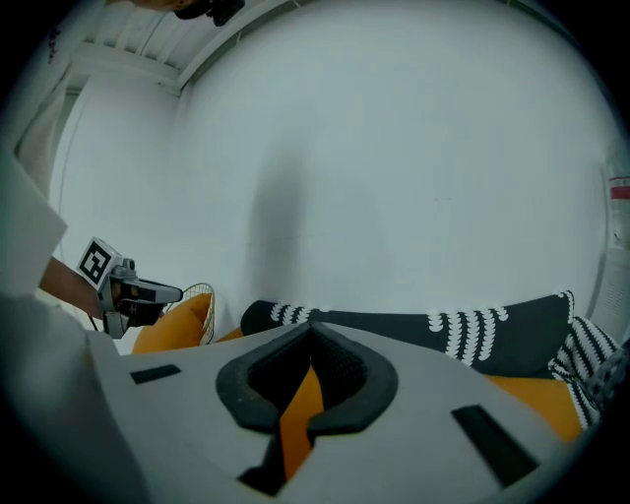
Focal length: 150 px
depth at the surface at (386, 216): 423 mm
deeper object, the surface at (435, 189) vs the surface at (228, 191): The surface at (228, 191)
Distance (the surface at (228, 191), the surface at (324, 283)): 651 mm
the surface at (324, 283) camera depth: 544 mm
farther one between the surface at (227, 227) and the surface at (185, 335): The surface at (227, 227)
the surface at (279, 178) camera distance: 556 mm
